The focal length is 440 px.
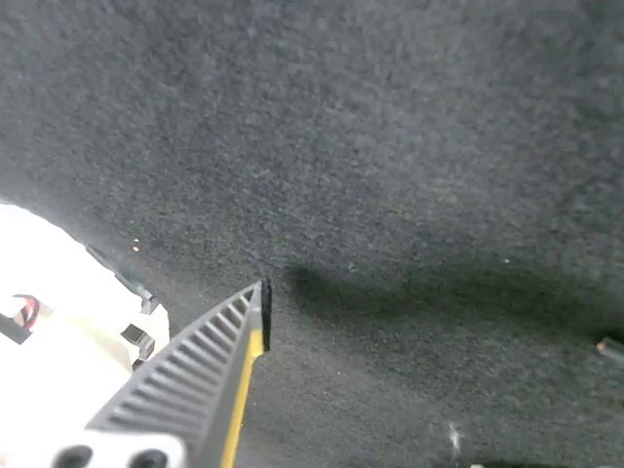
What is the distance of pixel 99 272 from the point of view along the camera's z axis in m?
0.187

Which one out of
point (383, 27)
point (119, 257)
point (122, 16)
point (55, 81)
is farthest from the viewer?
point (119, 257)

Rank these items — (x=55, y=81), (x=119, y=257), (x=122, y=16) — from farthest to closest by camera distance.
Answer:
(x=119, y=257) → (x=55, y=81) → (x=122, y=16)

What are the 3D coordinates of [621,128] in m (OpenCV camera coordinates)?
(0.054, -0.017, 0.075)

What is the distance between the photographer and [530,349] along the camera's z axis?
0.384 feet

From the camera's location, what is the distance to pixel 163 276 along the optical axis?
17.6cm

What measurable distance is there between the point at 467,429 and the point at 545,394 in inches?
1.53

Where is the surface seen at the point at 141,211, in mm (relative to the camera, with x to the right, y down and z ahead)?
(-55, -6, 152)

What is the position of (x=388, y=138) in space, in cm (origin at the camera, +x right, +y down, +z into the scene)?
(1.9, -1.9, 9.5)

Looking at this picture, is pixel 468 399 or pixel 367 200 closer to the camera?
pixel 367 200

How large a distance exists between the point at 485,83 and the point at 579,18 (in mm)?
17

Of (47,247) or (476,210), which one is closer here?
(476,210)

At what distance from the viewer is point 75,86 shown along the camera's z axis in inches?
4.95

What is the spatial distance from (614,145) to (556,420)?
3.60 inches

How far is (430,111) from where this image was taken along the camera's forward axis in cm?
8.7

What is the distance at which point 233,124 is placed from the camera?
0.110m

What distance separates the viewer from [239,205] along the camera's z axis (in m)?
0.129

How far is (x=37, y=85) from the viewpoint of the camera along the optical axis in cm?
13.3

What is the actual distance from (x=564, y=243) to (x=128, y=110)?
0.113m

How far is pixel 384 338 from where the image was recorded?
14.1cm

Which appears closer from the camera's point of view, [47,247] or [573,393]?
[573,393]

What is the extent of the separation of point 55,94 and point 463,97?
11.5 centimetres
